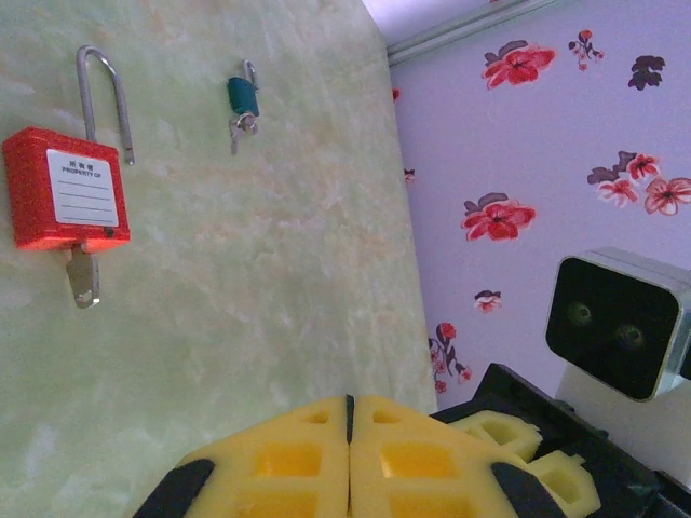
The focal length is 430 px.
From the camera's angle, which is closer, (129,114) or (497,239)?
(129,114)

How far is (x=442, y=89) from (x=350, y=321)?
0.550 m

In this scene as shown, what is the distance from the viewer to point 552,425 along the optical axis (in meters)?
0.156

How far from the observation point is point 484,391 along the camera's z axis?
0.605 feet

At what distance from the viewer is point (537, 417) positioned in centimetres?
16.0

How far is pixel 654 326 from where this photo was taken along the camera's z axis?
0.433 feet

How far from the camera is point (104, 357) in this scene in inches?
7.57

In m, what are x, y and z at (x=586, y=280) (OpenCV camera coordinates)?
(0.085, 0.008, 0.148)

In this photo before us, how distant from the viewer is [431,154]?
2.566ft

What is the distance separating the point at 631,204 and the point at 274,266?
22.86 inches

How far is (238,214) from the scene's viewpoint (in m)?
0.301

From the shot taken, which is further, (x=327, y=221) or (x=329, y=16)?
(x=329, y=16)

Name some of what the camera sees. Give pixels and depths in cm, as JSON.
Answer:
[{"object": "flat metal key", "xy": [82, 278], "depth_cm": 18.0}, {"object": "lock", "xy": [65, 189], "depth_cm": 16.9}]

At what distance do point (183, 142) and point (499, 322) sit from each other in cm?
58.2

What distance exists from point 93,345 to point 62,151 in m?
0.085

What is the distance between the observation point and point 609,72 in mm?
669

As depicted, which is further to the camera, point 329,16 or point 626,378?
point 329,16

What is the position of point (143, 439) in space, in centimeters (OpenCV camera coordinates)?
(-9.7, 8.7, 20.1)
